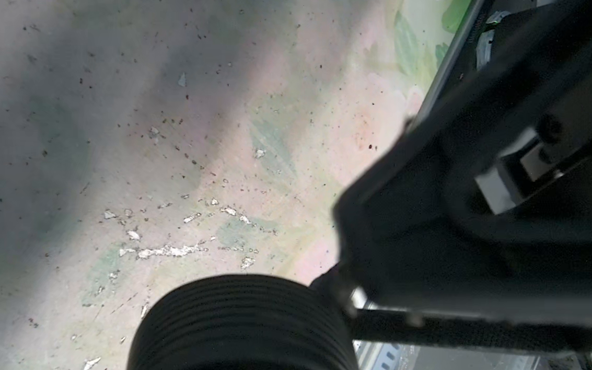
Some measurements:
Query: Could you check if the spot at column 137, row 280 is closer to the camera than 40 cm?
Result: Yep.
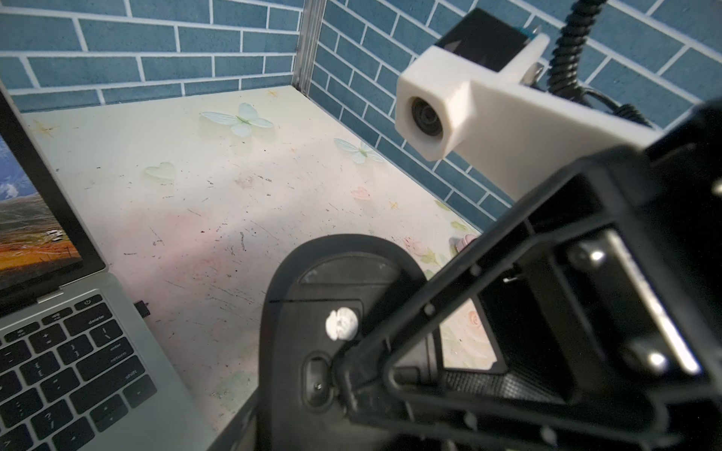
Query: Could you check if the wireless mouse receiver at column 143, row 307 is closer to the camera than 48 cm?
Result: Yep.
